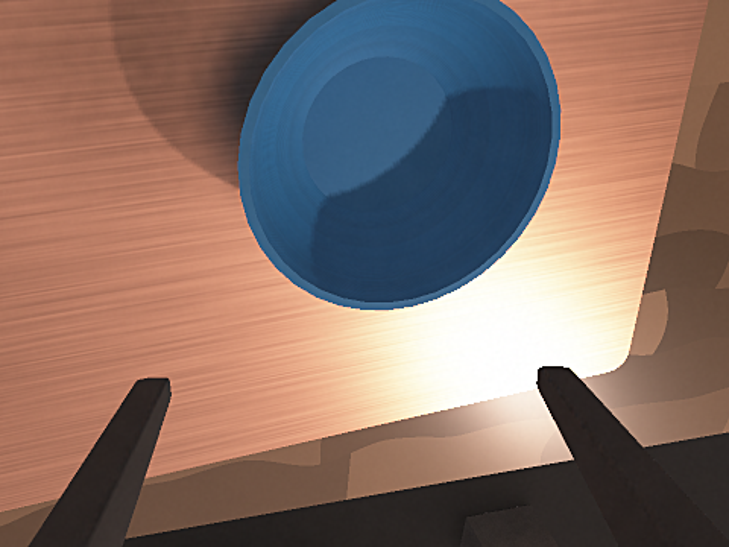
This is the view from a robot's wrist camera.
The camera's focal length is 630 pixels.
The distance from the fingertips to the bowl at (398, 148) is 0.10 m.
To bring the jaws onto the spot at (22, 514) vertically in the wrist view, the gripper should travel 0.11 m down.
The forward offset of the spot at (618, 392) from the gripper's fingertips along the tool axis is 0.14 m.
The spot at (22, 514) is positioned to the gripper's left.
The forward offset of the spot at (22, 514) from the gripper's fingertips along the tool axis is 0.08 m.
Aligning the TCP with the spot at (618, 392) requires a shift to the right.
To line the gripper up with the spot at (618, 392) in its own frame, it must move 0.10 m down.
